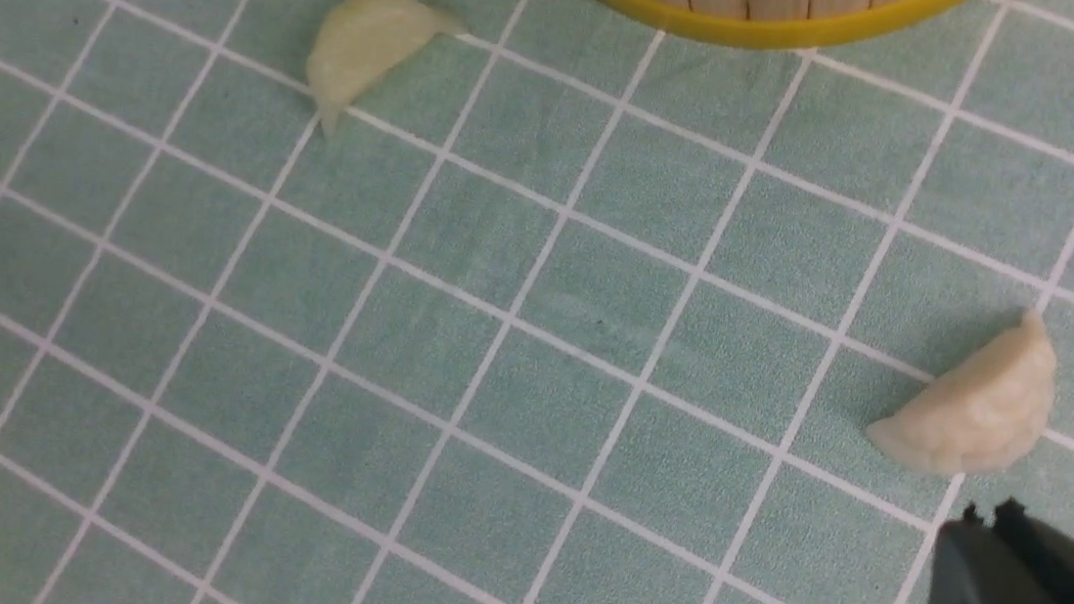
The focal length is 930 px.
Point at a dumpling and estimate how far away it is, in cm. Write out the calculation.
Pixel: (967, 428)
Opposite edges: (909, 467), (1056, 361)
Size in pixels = √((1056 − 909)² + (467 − 361)²) = 181 px
Real size ≈ 4.8 cm
Distance from the camera = focal length × real size / size in pixels = 930 × 4.8 / 181 = 24.7 cm
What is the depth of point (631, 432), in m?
0.281
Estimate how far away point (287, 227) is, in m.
0.310
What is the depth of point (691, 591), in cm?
27.0
